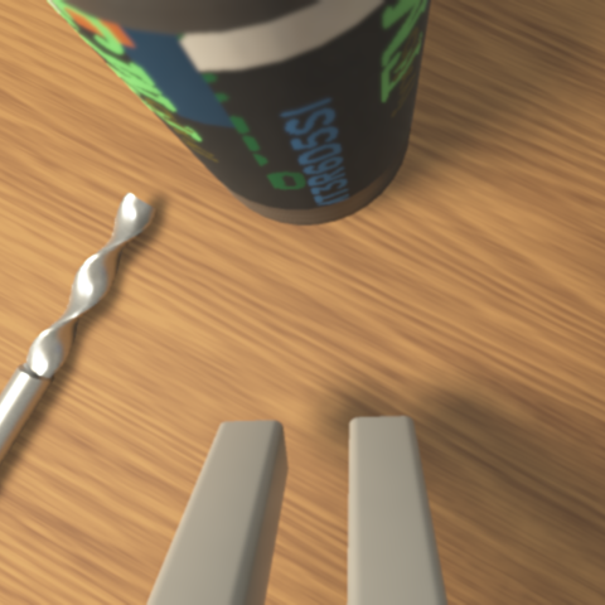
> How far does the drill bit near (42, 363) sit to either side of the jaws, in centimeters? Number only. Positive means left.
7.6
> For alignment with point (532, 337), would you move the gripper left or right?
right
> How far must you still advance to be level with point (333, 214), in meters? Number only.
0.043
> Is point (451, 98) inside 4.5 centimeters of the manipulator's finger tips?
No.
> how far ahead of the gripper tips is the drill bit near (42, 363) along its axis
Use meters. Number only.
0.027
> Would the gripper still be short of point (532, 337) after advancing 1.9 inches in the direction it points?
No.
